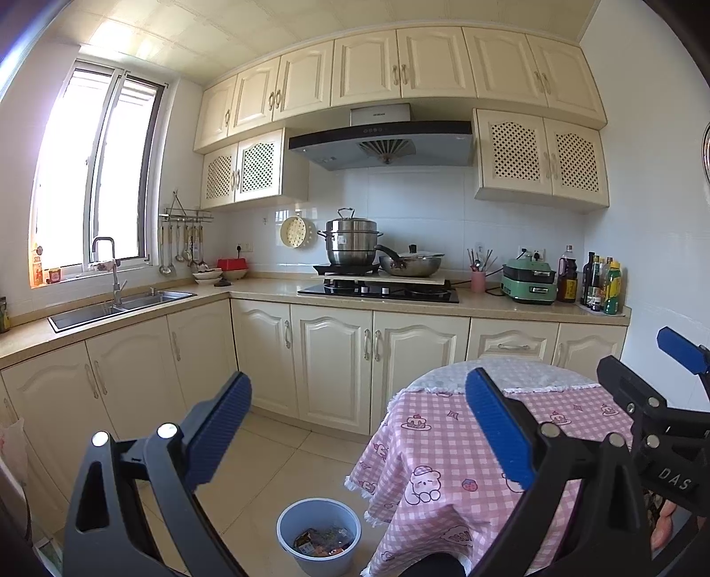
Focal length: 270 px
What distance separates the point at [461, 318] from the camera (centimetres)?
~104.2 cm.
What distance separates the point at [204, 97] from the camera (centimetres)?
~145.9 cm.
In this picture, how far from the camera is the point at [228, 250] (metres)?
~2.063 m.
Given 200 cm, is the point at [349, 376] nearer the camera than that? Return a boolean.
True
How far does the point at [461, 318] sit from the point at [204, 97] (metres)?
~2.350 m.
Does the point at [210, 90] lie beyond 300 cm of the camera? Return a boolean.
False
